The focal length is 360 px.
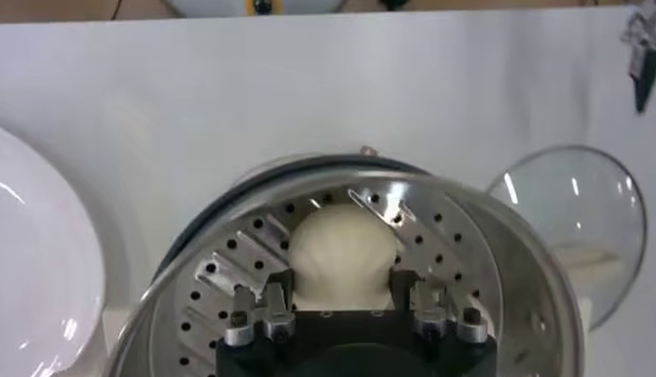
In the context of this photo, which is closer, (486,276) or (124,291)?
(486,276)

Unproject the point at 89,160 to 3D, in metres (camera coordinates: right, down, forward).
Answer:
(-0.241, -0.028, 0.355)

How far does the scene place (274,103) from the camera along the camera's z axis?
0.382 m

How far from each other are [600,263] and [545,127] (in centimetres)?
17.6

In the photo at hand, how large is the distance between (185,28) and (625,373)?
0.772 metres

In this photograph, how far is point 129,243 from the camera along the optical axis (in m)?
0.374

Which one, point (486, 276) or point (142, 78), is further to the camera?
point (142, 78)

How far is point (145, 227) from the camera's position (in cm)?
37.5

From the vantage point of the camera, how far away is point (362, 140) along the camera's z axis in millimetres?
405

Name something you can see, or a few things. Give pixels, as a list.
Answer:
- bun (343,257)

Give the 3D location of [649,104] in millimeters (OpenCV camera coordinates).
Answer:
(422, -110, 464)

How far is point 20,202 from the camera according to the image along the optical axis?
33.8cm

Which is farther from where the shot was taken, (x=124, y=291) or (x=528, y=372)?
(x=124, y=291)

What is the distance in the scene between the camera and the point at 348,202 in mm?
259

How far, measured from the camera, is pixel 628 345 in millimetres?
528

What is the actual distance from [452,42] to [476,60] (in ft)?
0.119

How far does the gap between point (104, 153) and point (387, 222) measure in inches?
11.50

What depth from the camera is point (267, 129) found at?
0.384 m
